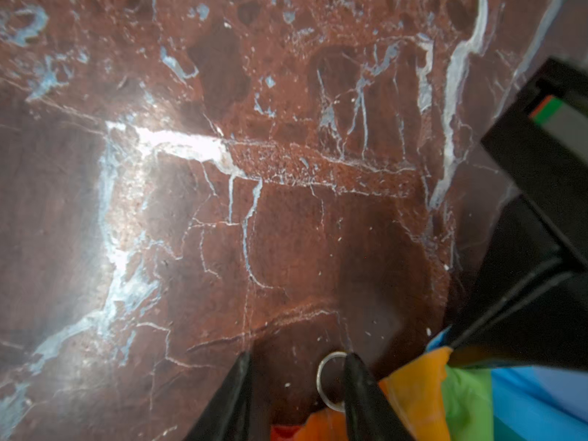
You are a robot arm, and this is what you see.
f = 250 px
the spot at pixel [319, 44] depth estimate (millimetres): 114
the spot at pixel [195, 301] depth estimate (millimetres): 101
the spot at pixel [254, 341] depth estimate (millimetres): 104
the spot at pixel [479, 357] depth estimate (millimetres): 91
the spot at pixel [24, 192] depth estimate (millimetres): 91
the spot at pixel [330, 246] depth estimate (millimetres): 112
